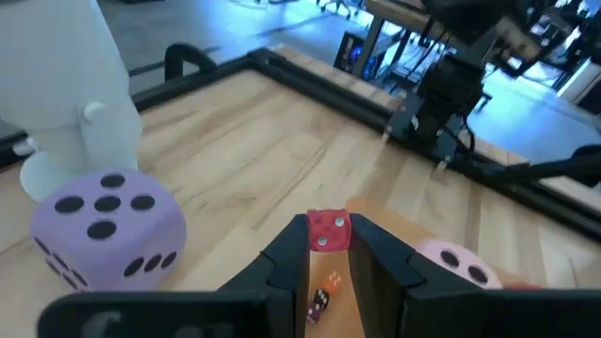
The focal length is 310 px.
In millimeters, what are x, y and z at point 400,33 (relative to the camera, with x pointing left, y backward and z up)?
(-800, -2471, 1133)

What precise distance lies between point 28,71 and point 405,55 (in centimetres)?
310.9

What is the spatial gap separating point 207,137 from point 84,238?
252 millimetres

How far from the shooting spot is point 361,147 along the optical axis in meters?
0.51

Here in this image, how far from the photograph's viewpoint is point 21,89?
0.692 ft

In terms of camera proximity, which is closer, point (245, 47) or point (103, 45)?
point (103, 45)

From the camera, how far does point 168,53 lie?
531mm

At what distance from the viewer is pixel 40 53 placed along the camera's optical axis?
0.20 meters

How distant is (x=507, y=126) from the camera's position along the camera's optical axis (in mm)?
2773

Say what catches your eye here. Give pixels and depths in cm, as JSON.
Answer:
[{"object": "tiny red die", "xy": [327, 231], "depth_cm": 10.0}]

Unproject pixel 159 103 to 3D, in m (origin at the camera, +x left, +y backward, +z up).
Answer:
(0.217, -0.459, 0.104)

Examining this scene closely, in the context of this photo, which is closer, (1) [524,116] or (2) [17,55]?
(2) [17,55]

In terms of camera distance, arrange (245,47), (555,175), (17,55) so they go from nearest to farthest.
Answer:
(17,55), (555,175), (245,47)

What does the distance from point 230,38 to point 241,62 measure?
2.53m

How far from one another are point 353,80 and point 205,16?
3018 mm

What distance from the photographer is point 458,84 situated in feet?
1.49

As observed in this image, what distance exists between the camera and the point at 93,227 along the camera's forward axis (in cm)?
20.2

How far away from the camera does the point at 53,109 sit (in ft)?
0.75
